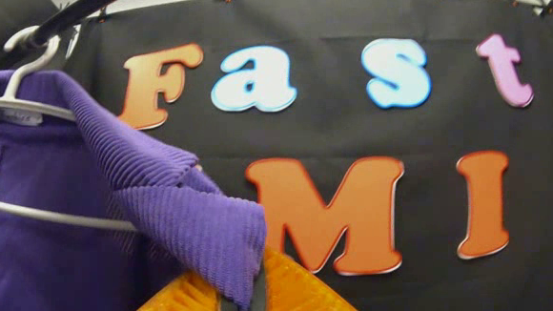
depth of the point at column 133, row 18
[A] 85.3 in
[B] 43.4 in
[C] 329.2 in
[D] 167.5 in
B
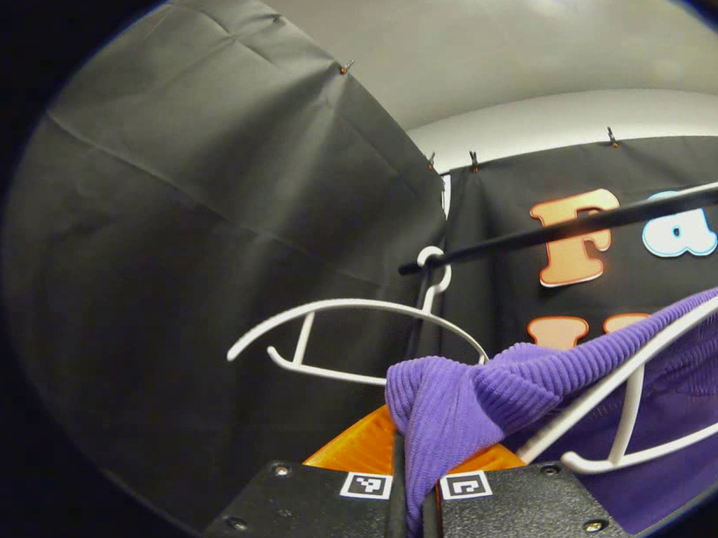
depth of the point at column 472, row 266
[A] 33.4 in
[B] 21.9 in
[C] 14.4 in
A
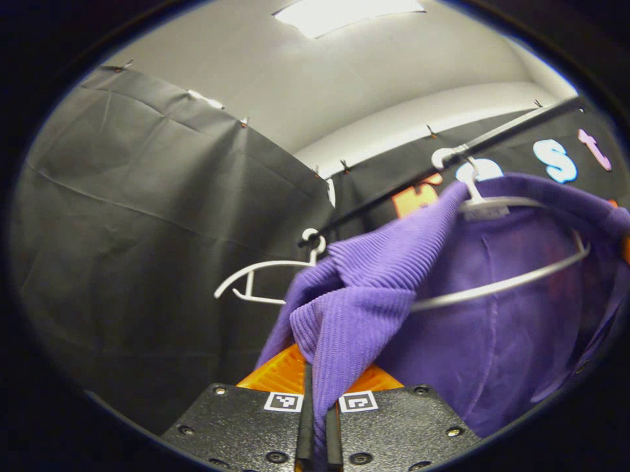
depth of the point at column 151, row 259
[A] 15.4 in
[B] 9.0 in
A
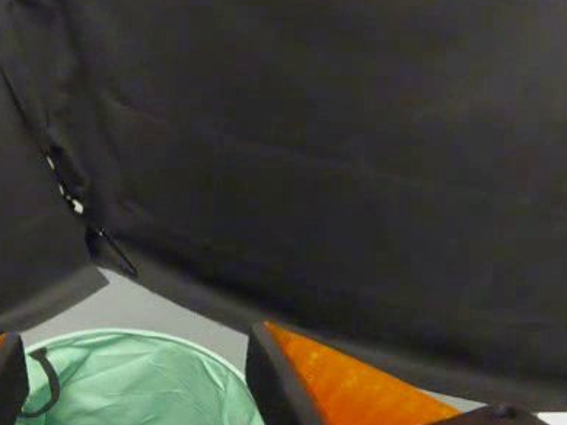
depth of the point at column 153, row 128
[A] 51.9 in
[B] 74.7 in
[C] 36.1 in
C
